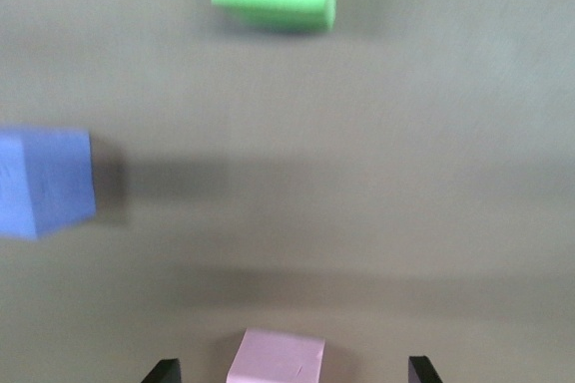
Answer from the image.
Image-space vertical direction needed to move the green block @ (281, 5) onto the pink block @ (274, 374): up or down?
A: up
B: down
B

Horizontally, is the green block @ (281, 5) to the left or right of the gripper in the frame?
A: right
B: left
B

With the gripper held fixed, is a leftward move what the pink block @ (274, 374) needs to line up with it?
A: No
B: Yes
A

